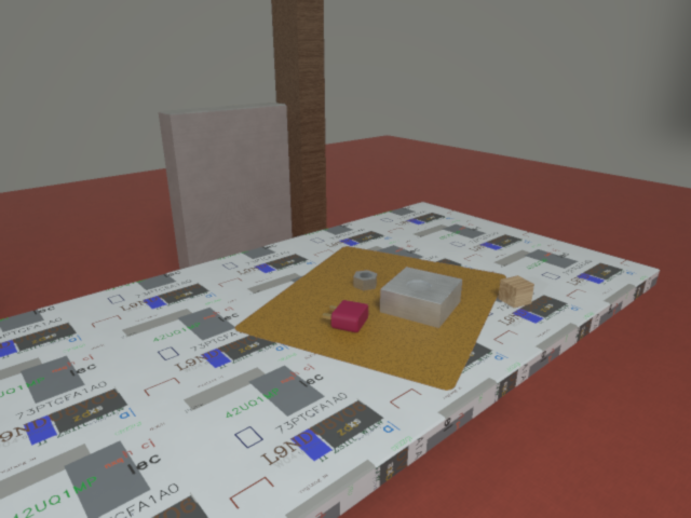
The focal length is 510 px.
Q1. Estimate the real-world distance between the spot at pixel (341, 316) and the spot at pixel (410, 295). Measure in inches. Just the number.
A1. 3.8

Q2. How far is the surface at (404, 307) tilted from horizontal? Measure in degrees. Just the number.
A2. 90

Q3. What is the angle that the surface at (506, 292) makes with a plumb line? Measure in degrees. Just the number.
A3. 0

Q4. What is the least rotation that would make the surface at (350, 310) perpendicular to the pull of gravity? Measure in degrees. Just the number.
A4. 1

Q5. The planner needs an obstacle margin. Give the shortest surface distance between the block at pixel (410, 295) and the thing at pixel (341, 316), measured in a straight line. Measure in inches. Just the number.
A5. 0.9

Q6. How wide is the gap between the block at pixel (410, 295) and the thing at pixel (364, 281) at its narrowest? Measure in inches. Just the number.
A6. 1.5

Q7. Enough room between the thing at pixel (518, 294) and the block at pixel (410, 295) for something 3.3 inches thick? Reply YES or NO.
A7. NO

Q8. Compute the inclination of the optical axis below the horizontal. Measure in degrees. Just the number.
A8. 23

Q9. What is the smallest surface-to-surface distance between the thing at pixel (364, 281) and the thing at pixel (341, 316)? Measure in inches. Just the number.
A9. 2.9

